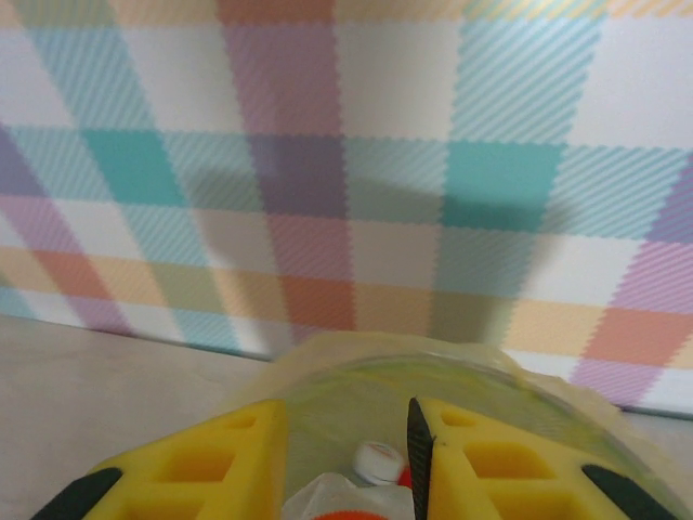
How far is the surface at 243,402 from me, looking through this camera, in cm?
23.7 centimeters

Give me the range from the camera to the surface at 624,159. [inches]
12.7 inches

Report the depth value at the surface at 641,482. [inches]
8.5 inches

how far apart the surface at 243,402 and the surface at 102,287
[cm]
44.6 centimeters

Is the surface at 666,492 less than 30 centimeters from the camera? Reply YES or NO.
YES

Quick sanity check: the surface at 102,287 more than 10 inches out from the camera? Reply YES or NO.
YES

